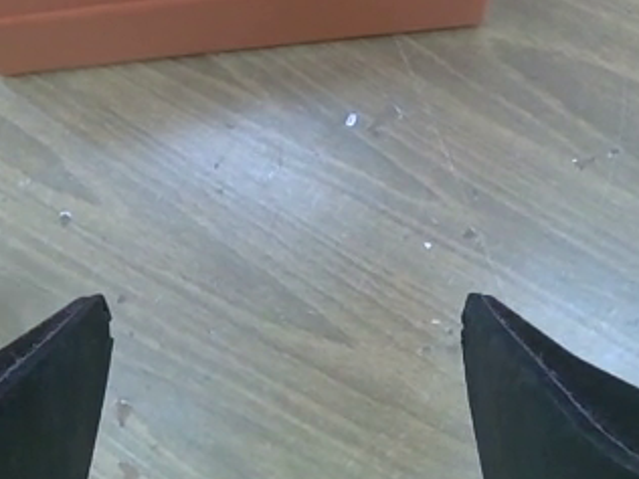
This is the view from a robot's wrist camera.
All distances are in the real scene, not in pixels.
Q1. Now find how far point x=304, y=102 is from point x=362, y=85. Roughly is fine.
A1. ~3 cm.

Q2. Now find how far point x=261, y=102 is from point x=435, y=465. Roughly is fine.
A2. ~18 cm.

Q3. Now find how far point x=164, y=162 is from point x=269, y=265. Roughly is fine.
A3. ~7 cm.

